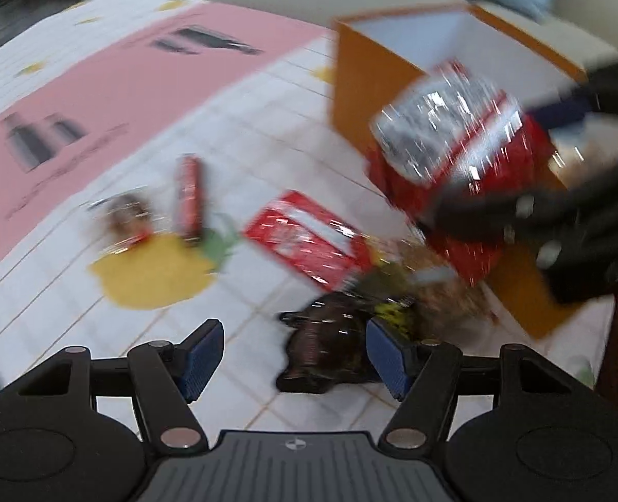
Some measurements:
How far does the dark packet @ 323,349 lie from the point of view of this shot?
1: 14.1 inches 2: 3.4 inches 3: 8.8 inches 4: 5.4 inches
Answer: 3: 8.8 inches
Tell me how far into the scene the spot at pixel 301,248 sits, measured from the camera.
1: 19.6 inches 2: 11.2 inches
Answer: 2: 11.2 inches
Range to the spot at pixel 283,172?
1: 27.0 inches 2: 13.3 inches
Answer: 2: 13.3 inches
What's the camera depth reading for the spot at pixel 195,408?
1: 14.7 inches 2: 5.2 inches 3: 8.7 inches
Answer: 3: 8.7 inches
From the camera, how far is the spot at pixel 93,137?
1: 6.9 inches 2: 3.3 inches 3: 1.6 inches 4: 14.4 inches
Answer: 4: 14.4 inches
